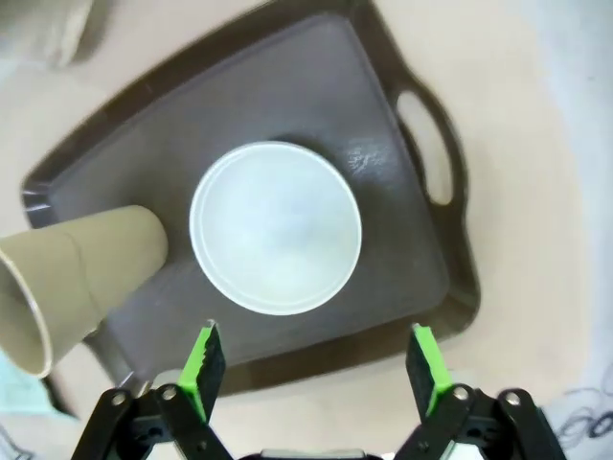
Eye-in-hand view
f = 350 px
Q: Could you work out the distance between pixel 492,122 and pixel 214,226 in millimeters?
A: 222 mm
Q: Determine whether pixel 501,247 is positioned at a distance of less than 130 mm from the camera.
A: No
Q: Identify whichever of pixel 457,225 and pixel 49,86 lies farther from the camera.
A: I think pixel 49,86.
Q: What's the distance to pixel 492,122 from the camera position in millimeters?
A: Maybe 217 mm.
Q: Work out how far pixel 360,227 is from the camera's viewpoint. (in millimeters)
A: Pixel 360,227 sits about 245 mm away.
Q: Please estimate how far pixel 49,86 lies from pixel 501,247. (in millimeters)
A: Somewhere around 470 mm.
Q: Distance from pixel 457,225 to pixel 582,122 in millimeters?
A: Around 139 mm.
